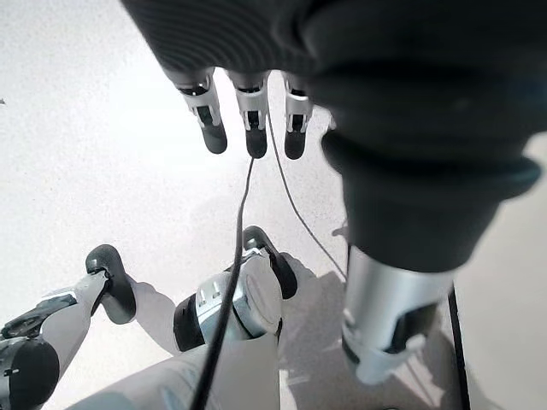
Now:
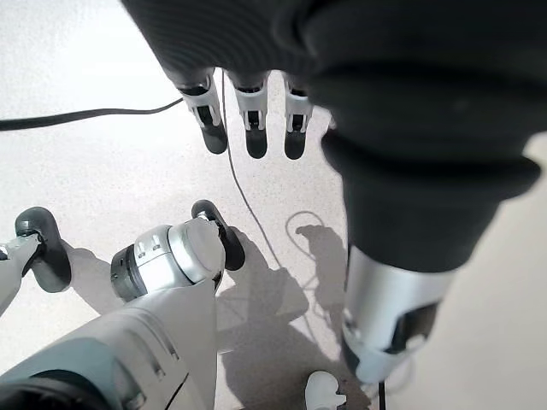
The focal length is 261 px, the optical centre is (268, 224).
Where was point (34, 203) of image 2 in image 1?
[101, 241]
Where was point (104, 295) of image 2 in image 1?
[165, 326]
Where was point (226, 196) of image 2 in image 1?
[275, 221]
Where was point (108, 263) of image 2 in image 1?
[168, 294]
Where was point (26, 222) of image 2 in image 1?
[94, 260]
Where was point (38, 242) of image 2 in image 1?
[106, 278]
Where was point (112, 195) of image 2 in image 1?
[168, 228]
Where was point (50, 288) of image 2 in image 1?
[118, 320]
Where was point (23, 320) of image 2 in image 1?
[96, 351]
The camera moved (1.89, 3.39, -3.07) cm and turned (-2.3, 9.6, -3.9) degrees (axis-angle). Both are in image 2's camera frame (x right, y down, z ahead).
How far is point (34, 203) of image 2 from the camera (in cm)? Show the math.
Match in image 1: (101, 241)
Lens distortion: too large to triangulate
Estimated depth ≈ 61.8 cm
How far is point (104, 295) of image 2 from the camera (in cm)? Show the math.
Match in image 1: (165, 326)
Lens distortion: small
Corrected for the turn = (165, 326) rotated by (2.3, -9.6, 3.9) degrees = (105, 313)
Shift in y = 313 − 295 = 18 px
Pixels from centre = 313 − 224 = 89 px
Depth = (focal length × move down − pixels from centre × move ahead) / shift = (261 × 3.39 − 89 × (-3.07)) / 18 = (884.79 − (-273.23)) / 18 = 1158.02 / 18 = 64.3 cm
